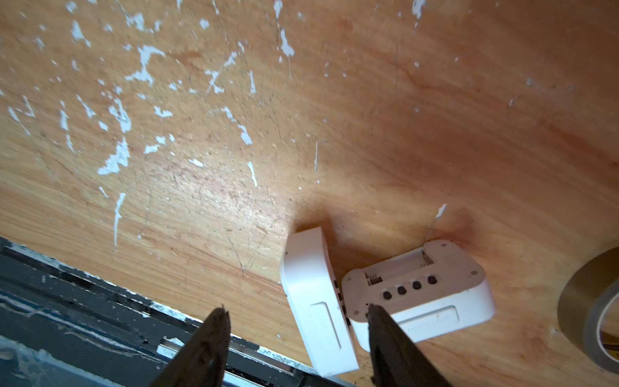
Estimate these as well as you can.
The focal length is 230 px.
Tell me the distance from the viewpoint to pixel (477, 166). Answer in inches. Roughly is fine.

7

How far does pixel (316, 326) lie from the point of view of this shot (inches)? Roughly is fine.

6

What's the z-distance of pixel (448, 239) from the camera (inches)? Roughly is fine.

8

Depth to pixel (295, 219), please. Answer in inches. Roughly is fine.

7

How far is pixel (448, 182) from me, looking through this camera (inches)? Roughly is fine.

7

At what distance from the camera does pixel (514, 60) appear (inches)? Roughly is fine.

6

